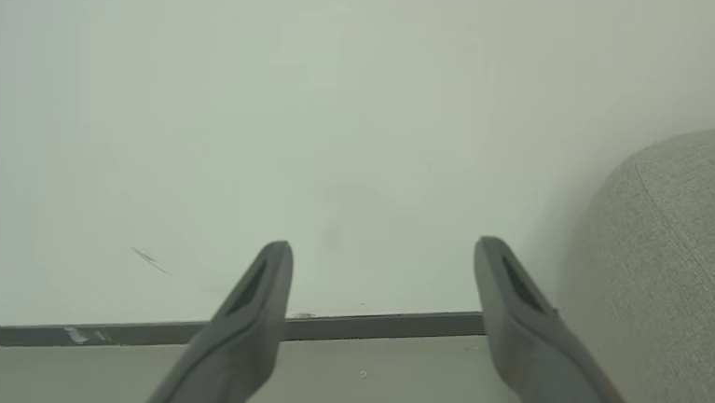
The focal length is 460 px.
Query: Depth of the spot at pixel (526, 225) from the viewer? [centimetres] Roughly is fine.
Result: About 52 cm
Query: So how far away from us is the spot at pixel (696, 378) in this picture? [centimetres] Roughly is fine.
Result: About 24 cm
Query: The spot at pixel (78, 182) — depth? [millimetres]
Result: About 556 mm
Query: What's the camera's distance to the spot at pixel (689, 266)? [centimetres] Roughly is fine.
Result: About 27 cm
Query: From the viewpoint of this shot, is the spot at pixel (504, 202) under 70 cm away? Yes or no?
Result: Yes
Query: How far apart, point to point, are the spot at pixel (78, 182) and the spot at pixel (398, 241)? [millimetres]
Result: About 392 mm
